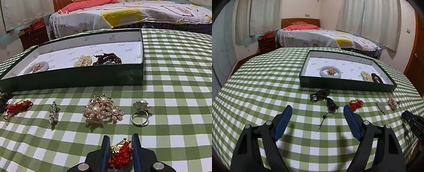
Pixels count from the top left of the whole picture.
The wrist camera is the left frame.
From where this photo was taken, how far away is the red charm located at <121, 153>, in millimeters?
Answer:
105
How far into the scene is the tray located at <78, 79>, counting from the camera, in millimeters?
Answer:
216
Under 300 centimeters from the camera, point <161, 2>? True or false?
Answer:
true
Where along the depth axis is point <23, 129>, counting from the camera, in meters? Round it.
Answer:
0.17
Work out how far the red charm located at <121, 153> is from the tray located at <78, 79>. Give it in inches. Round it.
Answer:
5
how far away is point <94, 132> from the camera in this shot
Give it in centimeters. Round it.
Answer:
15
